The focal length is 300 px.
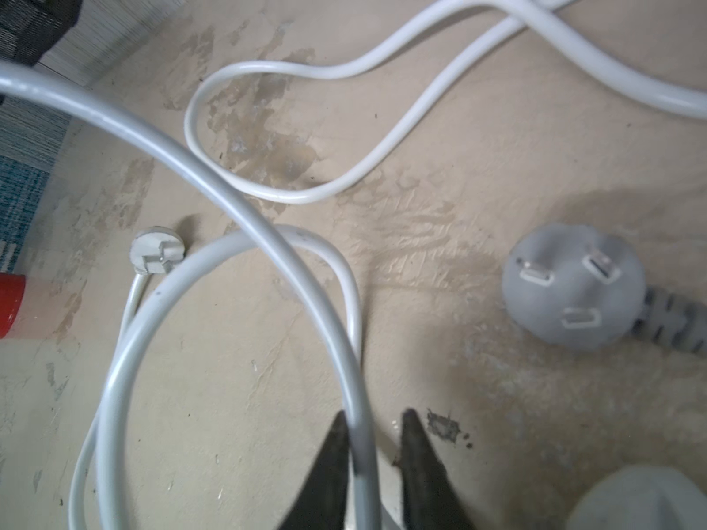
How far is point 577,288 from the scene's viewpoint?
3.07 inches

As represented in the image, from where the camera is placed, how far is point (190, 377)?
0.212 m

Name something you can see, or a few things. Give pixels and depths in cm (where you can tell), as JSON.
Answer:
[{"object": "grey plug", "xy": [572, 284], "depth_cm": 7.9}, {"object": "cord", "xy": [356, 330]}]

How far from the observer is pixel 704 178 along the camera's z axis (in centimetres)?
8.8

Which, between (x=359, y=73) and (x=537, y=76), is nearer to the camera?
(x=537, y=76)

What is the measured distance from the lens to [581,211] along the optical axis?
0.105 m

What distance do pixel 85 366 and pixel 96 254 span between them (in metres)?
0.120

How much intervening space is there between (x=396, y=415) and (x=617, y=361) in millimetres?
82

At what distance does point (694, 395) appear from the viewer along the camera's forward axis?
79 mm

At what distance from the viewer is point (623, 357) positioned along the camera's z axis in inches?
3.52

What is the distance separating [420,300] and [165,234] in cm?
20.4

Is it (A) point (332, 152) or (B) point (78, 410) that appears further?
(B) point (78, 410)

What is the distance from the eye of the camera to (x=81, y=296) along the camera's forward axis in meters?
0.354

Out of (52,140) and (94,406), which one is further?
(52,140)

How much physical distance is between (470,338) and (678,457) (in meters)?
0.064

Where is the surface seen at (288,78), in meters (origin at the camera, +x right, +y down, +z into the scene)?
(-0.049, -0.134, 0.234)

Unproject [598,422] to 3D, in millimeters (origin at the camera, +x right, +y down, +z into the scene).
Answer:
(79, 47, 90)

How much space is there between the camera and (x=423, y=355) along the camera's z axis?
0.126m
